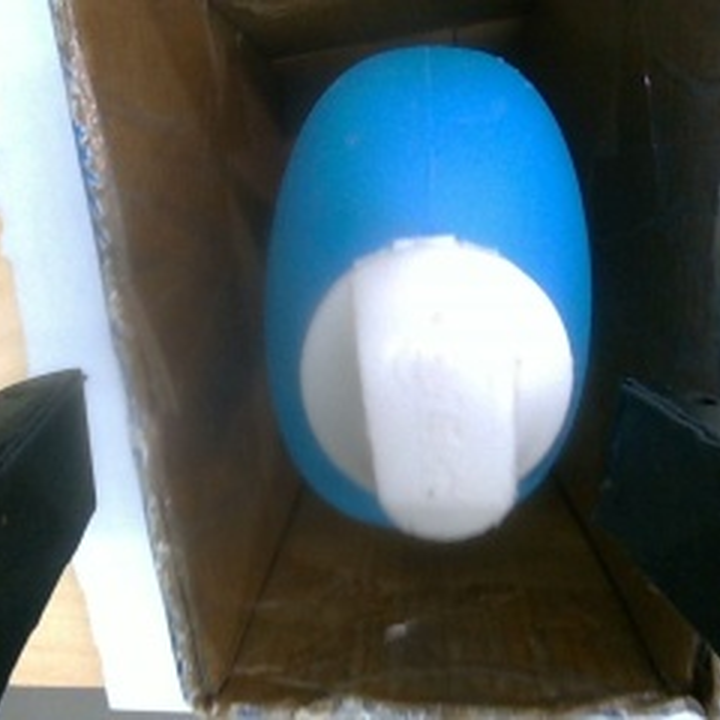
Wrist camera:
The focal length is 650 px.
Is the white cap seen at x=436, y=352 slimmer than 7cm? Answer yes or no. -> Yes
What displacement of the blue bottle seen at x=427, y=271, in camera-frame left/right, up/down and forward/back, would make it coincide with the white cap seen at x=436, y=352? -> Right by 0.0cm, then down by 0.9cm, then back by 0.4cm
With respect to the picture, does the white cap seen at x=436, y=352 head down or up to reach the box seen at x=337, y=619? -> Down
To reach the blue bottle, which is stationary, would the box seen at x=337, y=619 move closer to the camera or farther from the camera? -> Closer
